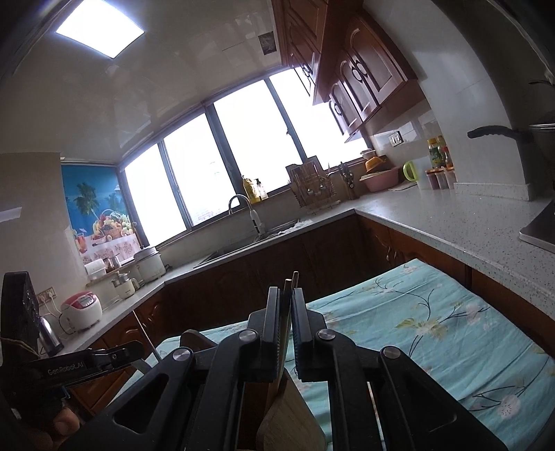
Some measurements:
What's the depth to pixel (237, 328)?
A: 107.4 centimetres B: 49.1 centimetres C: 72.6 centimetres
B: 49.1 centimetres

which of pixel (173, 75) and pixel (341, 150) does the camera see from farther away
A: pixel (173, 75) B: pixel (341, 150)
B: pixel (341, 150)

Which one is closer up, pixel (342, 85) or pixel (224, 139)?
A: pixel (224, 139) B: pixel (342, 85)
B: pixel (342, 85)

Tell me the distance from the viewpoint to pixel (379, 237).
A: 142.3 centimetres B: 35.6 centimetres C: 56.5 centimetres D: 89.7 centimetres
D: 89.7 centimetres

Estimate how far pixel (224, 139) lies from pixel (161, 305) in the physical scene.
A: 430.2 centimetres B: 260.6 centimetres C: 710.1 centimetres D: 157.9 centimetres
D: 157.9 centimetres

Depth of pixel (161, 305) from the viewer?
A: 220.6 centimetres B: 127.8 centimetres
B: 127.8 centimetres

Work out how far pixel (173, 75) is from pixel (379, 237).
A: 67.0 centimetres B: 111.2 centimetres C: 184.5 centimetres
C: 184.5 centimetres

